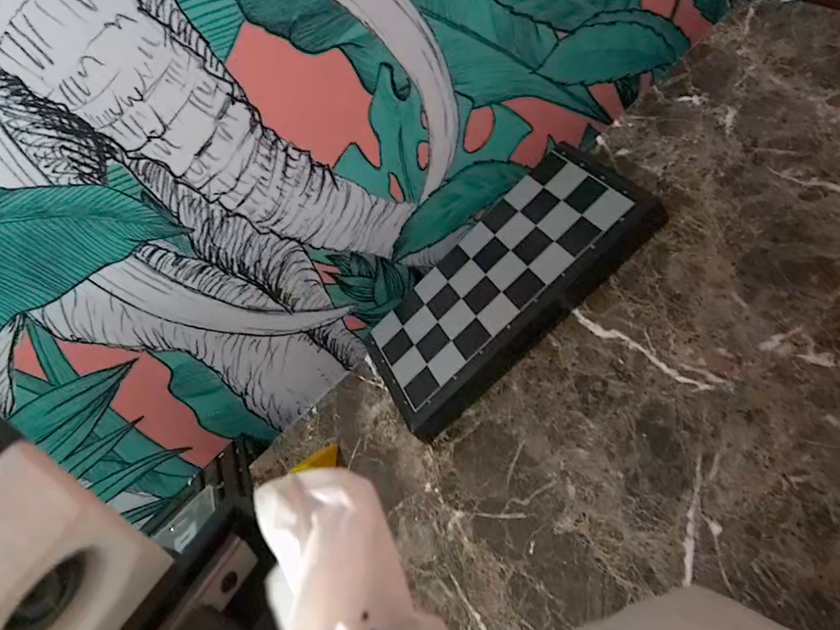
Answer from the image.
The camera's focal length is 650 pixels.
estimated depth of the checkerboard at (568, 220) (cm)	59
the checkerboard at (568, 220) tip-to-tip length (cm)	27
